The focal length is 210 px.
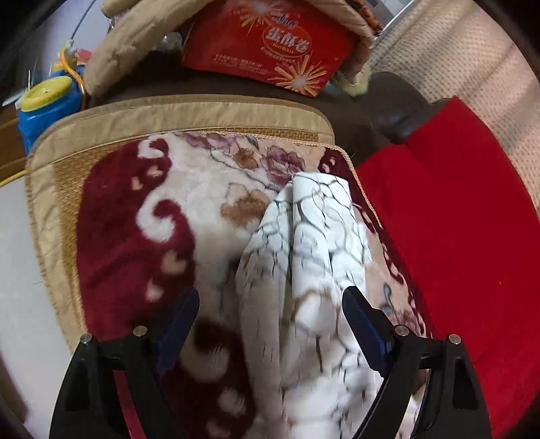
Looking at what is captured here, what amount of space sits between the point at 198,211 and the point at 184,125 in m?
0.144

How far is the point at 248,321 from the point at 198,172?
0.159 metres

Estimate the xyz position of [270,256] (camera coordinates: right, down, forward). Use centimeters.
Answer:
(0.1, 1.9, 15.2)

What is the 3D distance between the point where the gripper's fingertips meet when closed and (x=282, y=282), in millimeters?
15

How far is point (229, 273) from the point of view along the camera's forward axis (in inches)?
6.28

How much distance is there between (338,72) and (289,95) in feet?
0.693

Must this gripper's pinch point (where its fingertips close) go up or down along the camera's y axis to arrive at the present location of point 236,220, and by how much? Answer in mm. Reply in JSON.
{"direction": "up", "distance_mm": 45}

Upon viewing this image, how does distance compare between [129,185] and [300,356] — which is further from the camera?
[129,185]

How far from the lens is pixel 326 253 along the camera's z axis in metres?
0.154

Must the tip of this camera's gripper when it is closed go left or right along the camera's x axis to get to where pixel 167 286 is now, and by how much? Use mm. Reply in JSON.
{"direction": "left", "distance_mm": 73}

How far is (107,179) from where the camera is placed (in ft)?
0.536

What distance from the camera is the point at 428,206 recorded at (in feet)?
1.190

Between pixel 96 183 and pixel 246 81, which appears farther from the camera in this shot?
pixel 246 81

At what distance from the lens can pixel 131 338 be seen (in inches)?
2.39

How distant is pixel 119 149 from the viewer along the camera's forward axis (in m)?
0.186

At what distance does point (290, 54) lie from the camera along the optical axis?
0.250 m

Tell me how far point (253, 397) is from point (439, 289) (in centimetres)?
43.1

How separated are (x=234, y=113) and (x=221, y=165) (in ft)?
0.362

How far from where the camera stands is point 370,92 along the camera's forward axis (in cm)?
54.2

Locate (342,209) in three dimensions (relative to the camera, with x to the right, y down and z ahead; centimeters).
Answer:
(6.6, -2.0, 18.0)

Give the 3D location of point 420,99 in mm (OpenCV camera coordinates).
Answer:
(535, -469, 472)

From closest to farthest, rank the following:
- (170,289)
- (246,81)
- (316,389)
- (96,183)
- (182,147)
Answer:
(316,389) → (170,289) → (96,183) → (182,147) → (246,81)

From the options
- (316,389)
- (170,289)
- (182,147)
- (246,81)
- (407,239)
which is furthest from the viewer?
(407,239)

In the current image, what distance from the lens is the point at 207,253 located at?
6.29 inches

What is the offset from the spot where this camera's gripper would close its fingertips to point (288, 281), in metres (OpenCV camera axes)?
(0.014, 0.000, 0.012)

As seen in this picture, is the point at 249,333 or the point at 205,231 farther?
the point at 205,231

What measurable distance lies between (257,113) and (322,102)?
0.211 m
